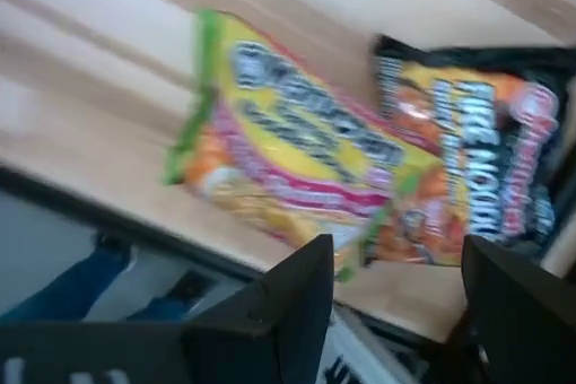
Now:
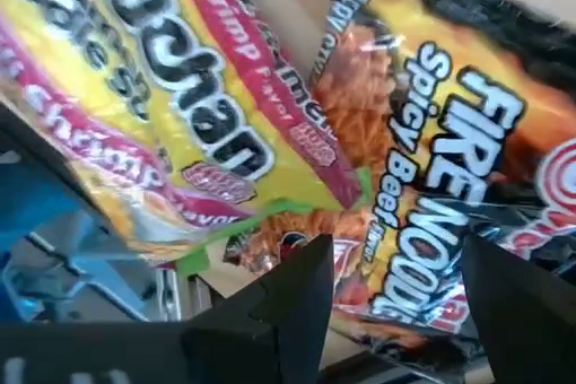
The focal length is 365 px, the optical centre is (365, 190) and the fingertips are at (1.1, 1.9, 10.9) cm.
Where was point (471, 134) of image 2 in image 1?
[476, 109]
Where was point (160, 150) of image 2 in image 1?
[345, 176]
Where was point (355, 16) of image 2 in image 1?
[399, 84]
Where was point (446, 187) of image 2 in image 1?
[479, 141]
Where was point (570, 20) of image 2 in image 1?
[487, 43]
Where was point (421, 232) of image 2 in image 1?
[476, 171]
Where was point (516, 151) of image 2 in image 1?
[501, 108]
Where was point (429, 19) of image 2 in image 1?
[428, 70]
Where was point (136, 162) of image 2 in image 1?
[328, 194]
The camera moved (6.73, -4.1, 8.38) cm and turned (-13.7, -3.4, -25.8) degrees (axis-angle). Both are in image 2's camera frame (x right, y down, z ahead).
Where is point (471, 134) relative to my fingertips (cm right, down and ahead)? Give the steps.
Same point in image 1: (476, 109)
Lens distortion: small
Without the rotation = (476, 109) rotated by (13.7, 3.4, 25.8) degrees = (555, 80)
Disparity in x = 555 - 471 = 84 px
Pixels from centre = 555 - 365 = 190 px
Depth = (focal length * move right - pixels from centre * move ahead) / disparity = (365 * 6.73 - 190 * 8.38) / 84 = (2456.45 - 1592.2) / 84 = 864.25 / 84 = 10.3 cm
Right of the camera = (x - centre x) * depth / focal length = (471 - 365) * 10.3 / 365 = 3.0 cm
Down from the camera = (y - centre y) * depth / focal length = (134 - 190) * 10.3 / 365 = -1.6 cm
Offset = (right, down, depth) - fingertips = (3.0, -1.6, 10.3) - (1.1, 1.9, 10.9) = (1.9, -3.5, -0.6) cm
Would the fingertips close on that exact spot? no
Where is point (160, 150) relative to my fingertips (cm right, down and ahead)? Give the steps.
Same point in image 1: (345, 176)
Lens distortion: small
Without the rotation = (345, 176) rotated by (13.7, 3.4, 25.8) degrees = (394, 86)
Disparity in x = 394 - 160 = 234 px
Pixels from centre = 394 - 365 = 29 px
Depth = (focal length * move right - pixels from centre * move ahead) / disparity = (365 * 6.73 - 29 * 8.38) / 234 = (2456.45 - 243.02) / 234 = 2213.43 / 234 = 9.5 cm
Right of the camera = (x - centre x) * depth / focal length = (160 - 365) * 9.5 / 365 = -5.3 cm
Down from the camera = (y - centre y) * depth / focal length = (150 - 190) * 9.5 / 365 = -1.0 cm
Offset = (right, down, depth) - fingertips = (-5.3, -1.0, 9.5) - (1.1, 1.9, 10.9) = (-6.4, -2.9, -1.4) cm
Would the fingertips close on that exact spot? no
